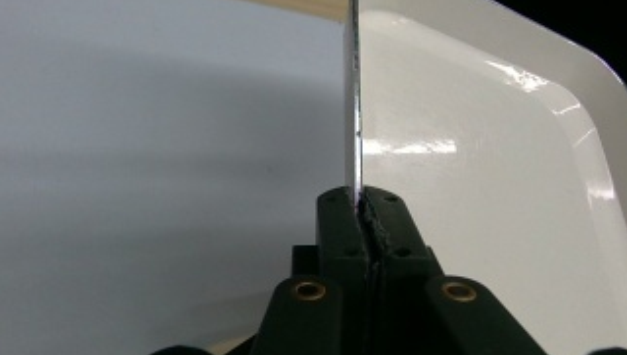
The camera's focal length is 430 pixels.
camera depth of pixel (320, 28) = 0.35 meters
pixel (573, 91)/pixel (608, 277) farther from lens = pixel (573, 91)
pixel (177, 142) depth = 0.23 meters
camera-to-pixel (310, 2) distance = 0.37 meters
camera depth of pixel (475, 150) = 0.17 meters
